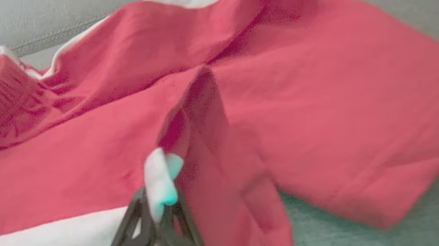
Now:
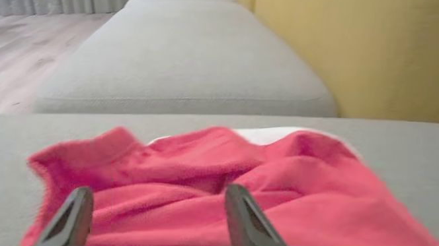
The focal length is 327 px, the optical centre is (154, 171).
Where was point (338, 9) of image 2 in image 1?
out of view
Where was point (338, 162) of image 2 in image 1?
[318, 5]
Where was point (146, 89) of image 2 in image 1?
[77, 12]
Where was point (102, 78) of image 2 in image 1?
[24, 16]
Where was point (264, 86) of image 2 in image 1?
out of view
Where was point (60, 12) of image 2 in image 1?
out of view
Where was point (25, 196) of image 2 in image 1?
out of view
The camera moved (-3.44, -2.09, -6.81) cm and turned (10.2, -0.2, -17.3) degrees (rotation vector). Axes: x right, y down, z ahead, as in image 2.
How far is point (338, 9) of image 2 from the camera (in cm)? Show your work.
Same point in image 1: out of view, so can't triangulate
Estimated depth ≈ 60.8 cm
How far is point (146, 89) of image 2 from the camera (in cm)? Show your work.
Same point in image 1: (77, 12)
Lens distortion: small
Corrected for the turn = (77, 12) rotated by (-10.2, 0.2, 17.3) degrees = (122, 64)
Disparity in y = 64 - 89 = -25 px
Pixels from centre = 64 - 171 = -107 px
Depth = (focal length * move down - pixels from centre * move ahead) / disparity = (327 * (-2.09) - (-107) * (-6.81)) / (-25) = (-683.43 - 728.67) / (-25) = -1412.1 / (-25) = 56.5 cm
